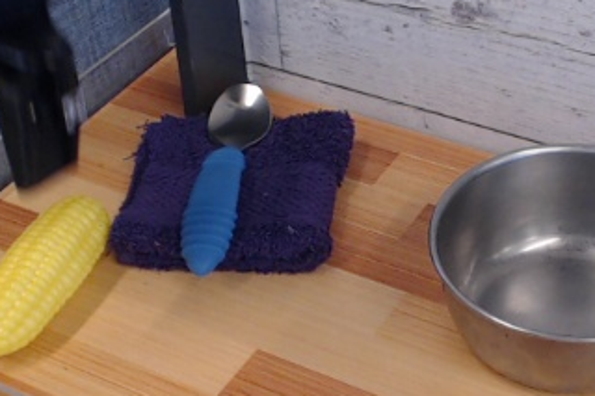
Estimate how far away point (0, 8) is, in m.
0.406
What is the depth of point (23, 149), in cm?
41.4
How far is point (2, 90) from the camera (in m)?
0.401
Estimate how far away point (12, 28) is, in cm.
40.0
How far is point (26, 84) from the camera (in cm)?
40.1
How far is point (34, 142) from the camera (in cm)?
41.2
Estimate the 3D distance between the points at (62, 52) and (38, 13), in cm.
2.9
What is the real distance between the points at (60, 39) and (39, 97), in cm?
2.2
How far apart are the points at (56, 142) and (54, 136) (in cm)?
0.3
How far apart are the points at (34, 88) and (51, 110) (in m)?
0.010
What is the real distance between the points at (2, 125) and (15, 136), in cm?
0.7
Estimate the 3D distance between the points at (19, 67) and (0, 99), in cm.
1.3
